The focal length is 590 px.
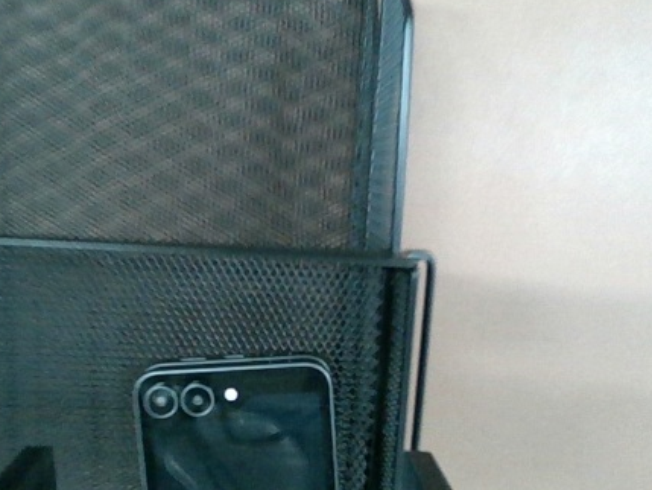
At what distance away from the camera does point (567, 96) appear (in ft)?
1.146

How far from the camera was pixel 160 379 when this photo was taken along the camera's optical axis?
0.677 feet

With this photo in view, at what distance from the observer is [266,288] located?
0.344m

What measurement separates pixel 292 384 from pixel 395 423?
0.140ft

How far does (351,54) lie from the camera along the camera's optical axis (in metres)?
0.333

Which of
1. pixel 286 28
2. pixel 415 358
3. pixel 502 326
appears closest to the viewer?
pixel 415 358

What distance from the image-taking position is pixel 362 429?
23.9 cm

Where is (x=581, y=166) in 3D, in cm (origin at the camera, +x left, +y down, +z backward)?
(-14.7, -4.5, -35.5)

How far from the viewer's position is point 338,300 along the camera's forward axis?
34.9 cm

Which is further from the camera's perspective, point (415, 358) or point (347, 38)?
point (347, 38)

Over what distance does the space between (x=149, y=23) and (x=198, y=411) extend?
0.724ft

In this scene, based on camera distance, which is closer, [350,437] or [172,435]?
[172,435]

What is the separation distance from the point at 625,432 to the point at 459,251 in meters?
0.158

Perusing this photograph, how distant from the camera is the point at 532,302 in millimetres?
364

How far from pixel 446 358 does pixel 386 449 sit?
0.147m

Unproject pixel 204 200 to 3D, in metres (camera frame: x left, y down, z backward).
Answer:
(0.071, -0.026, -0.336)

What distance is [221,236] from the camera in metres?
0.340

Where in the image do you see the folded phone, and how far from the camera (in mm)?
(236, 469), 211 mm
